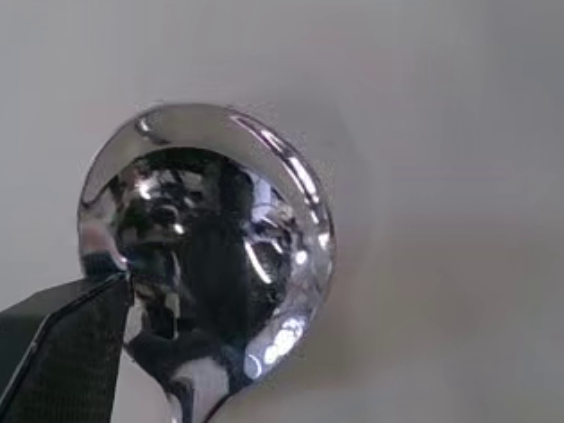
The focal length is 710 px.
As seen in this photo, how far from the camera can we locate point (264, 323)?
11.4 centimetres

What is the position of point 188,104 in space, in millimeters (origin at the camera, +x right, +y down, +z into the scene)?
(-15, -18, 118)

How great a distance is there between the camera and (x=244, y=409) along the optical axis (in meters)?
0.124

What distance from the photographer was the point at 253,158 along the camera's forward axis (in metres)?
0.116

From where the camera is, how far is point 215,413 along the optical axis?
0.118 meters

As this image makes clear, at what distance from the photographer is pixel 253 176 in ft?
0.380

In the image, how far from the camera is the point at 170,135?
116mm

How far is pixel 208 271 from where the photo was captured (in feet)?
0.373

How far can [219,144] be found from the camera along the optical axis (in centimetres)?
11.6

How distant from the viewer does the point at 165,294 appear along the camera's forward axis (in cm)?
11.4

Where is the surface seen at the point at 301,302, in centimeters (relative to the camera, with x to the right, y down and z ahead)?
(0.3, 1.5, 11.5)

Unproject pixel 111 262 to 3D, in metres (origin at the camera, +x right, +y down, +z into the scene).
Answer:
(-0.028, 0.008, 0.116)
